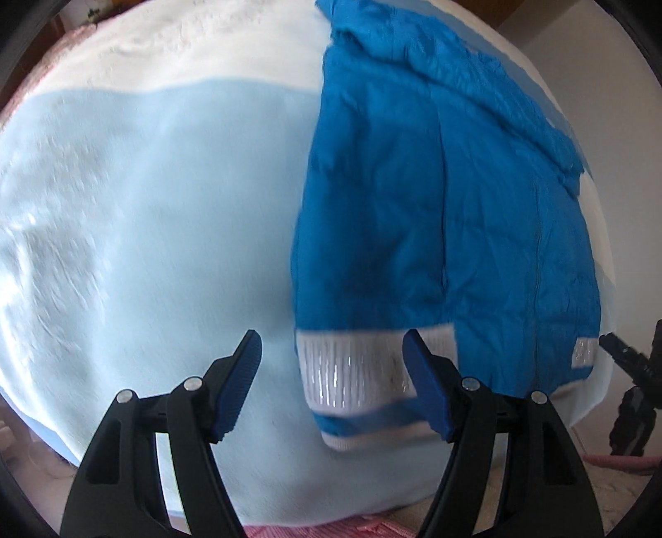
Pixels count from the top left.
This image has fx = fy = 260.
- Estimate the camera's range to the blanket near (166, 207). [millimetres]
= 127
